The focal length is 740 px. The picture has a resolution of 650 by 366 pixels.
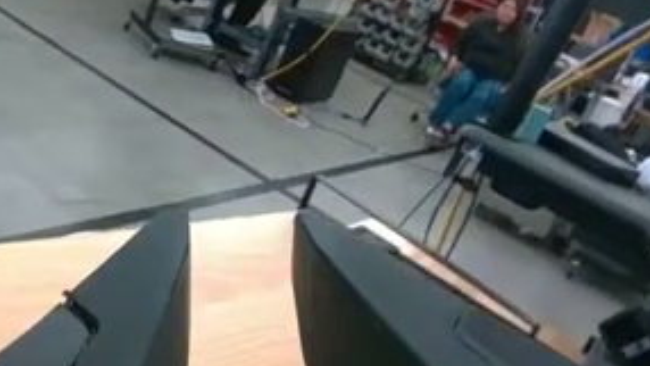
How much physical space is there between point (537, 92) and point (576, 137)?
5.81 inches

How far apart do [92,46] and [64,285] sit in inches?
135.32

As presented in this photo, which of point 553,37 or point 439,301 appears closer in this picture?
point 439,301

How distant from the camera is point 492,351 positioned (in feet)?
0.232

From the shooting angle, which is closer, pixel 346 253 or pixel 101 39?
pixel 346 253

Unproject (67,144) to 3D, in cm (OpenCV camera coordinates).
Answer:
(-92.9, -13.5, 254.0)

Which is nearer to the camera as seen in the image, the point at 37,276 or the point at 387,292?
the point at 387,292

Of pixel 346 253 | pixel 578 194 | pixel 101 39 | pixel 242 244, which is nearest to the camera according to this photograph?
pixel 346 253

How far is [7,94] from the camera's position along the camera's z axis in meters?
2.713

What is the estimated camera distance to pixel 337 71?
14.408 ft

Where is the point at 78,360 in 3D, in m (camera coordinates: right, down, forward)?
(-0.021, 0.015, 0.062)

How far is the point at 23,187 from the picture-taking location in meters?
2.155

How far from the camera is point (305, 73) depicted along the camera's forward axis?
4.194 m

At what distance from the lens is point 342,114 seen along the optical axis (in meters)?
4.176

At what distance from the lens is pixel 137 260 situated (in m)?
0.085

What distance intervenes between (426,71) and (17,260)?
5080mm

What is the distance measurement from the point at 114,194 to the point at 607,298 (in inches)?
82.65

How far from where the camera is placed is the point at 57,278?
16.08 inches

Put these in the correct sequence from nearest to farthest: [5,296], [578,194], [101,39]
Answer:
1. [5,296]
2. [578,194]
3. [101,39]

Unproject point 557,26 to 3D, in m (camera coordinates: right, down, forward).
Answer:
(0.342, -0.240, 1.180)

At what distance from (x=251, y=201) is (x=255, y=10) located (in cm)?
179.3

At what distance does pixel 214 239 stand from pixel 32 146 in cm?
212.1

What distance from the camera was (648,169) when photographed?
4.178 feet
